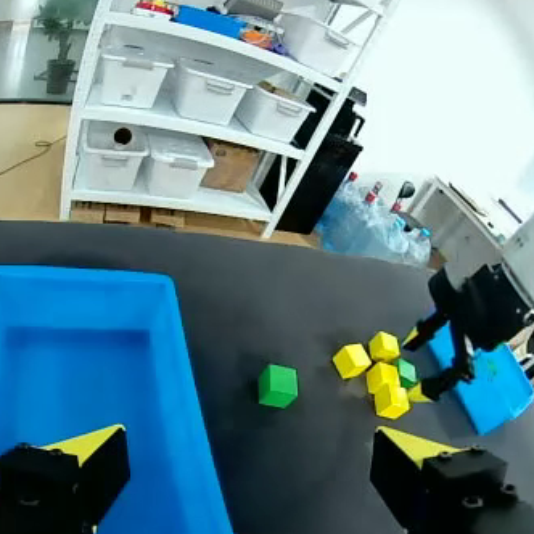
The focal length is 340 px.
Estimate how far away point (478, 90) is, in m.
1.758
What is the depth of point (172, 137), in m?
1.502
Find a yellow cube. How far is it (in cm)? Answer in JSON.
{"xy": [353, 361], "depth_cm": 38.3}
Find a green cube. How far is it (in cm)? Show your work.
Location: (277, 382)
Endpoints: (278, 365), (278, 407)
Apparent size = 407 − 365 = 42 px
True size ≈ 4.2 cm
Distance = focal length × true size / apparent size = 340 × 4.2 / 42 = 34.0 cm
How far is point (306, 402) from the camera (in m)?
0.349
